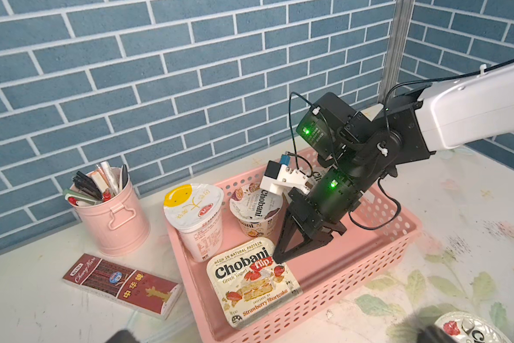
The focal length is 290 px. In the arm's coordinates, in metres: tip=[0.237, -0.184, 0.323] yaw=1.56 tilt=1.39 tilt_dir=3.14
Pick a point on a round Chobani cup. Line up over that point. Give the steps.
Round Chobani cup: pixel (256, 207)
Where the gripper would land: below the picture
Error right in the picture ≈ -0.040 m
Error up in the picture ≈ 0.316 m
Picture right, in the arm's axes = (cos(yaw), sin(yaw)) = (cos(1.56), sin(1.56)) = (0.011, 1.000)
Picture up, in the arm's axes = (-sin(yaw), cos(yaw)) = (-1.000, 0.011)
Move = error right × picture right + error up × picture up = -0.040 × (0.011, 1.000) + 0.316 × (-1.000, 0.011) = (-0.316, -0.037) m
Goal = tip + move = (0.237, -0.184) + (-0.316, -0.037) = (-0.079, -0.221) m
Length of the move = √((-0.316)² + (-0.037)²) = 0.318 m
Lined up already (within 0.02 m)? 0.318 ≥ 0.02, so no
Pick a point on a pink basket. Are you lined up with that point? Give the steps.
Pink basket: pixel (365, 243)
Where the gripper would land: below the picture
Error right in the picture ≈ 0.150 m
Error up in the picture ≈ 0.281 m
Picture right, in the arm's axes = (cos(yaw), sin(yaw)) = (cos(1.56), sin(1.56)) = (0.011, 1.000)
Picture up, in the arm's axes = (-sin(yaw), cos(yaw)) = (-1.000, 0.011)
Move = error right × picture right + error up × picture up = 0.150 × (0.011, 1.000) + 0.281 × (-1.000, 0.011) = (-0.279, 0.153) m
Goal = tip + move = (0.237, -0.184) + (-0.279, 0.153) = (-0.042, -0.031) m
Length of the move = √((-0.279)² + 0.153²) = 0.318 m
Lined up (within 0.02 m)? 0.318 ≥ 0.02, so no
